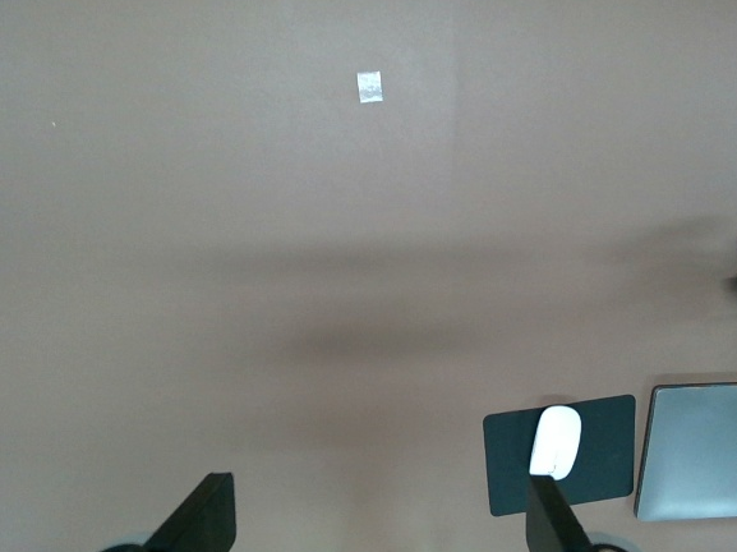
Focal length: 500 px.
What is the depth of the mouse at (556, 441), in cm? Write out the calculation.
Actual span ≈ 6.1 cm
Edge pixels: (535, 438), (579, 445)
Span in pixels = √((579 - 535)² + (445 - 438)²) = 45 px
Depth = focal length · actual span / span in pixels = 500 · 6.1 / 45 = 67.8 cm
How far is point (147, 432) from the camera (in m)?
0.62
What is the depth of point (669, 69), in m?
0.54
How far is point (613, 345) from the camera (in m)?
0.63
